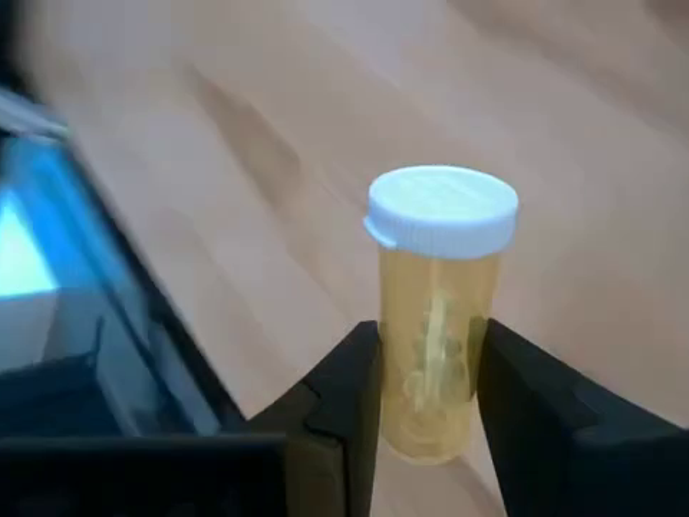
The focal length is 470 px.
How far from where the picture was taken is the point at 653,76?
0.388 ft

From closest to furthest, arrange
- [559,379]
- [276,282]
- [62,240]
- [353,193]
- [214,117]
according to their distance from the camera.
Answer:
1. [559,379]
2. [353,193]
3. [276,282]
4. [214,117]
5. [62,240]

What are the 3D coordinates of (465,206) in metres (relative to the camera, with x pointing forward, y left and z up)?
(0.079, -0.021, 0.009)

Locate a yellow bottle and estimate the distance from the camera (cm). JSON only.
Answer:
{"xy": [437, 310], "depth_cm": 8.2}

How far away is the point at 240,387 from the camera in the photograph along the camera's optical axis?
0.253 metres

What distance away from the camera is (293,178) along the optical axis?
0.698 feet

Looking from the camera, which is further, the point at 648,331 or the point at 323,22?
the point at 323,22

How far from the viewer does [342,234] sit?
19.7 cm

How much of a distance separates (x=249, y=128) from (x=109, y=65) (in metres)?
0.153

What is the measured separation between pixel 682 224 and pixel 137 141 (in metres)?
0.296

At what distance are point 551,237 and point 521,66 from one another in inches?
2.15

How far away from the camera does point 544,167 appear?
13.9 cm

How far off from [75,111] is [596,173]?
1.196 ft

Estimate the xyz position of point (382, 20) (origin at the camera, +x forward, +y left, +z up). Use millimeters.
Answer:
(175, -15, 90)

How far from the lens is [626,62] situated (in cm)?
12.2

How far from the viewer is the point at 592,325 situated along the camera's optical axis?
0.134 meters

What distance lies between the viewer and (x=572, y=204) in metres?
0.135

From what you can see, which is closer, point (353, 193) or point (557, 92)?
point (557, 92)
